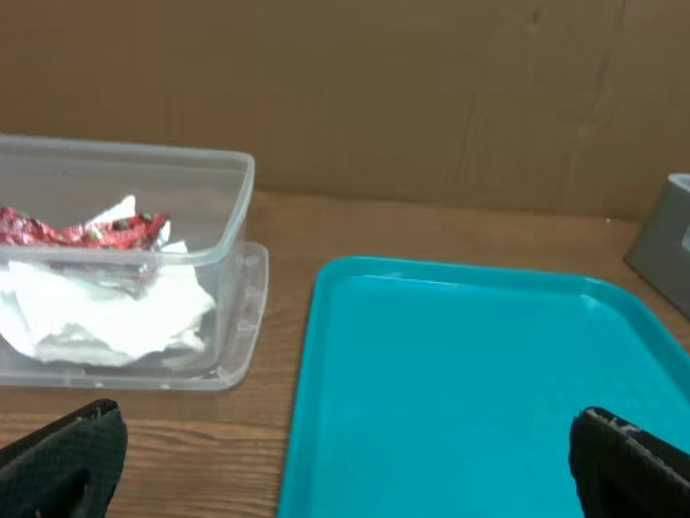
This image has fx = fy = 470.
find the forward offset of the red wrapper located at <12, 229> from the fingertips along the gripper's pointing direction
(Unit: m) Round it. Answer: 0.24
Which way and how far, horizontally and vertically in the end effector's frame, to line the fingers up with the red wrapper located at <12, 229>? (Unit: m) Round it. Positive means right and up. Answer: -0.25, -0.06
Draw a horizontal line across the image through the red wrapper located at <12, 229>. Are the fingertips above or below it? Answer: below
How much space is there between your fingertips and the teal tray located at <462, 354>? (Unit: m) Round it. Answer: 0.29
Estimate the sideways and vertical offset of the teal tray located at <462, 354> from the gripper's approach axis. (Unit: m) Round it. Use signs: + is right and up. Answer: 0.09, -0.16
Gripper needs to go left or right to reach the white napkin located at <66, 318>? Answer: left
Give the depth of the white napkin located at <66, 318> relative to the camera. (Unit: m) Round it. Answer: 0.29
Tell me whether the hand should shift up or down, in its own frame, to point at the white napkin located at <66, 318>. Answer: down
